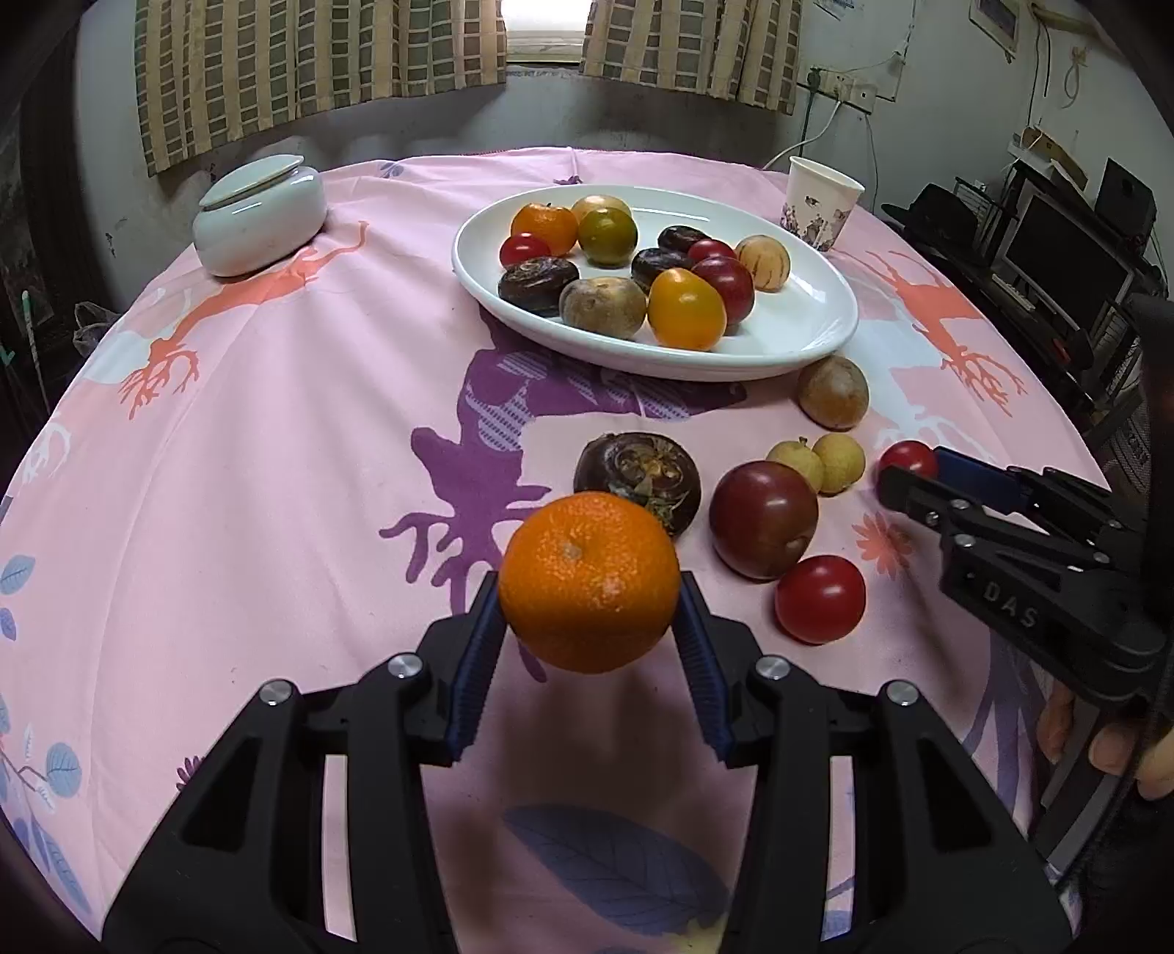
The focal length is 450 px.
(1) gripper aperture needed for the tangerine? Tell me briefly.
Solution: It measures about 4.3 centimetres.
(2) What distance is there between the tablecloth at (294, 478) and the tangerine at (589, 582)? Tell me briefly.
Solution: I'd say 14.4 centimetres.
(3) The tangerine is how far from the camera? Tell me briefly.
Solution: Maybe 9.5 centimetres.
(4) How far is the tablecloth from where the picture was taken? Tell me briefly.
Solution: 16.3 centimetres, roughly.
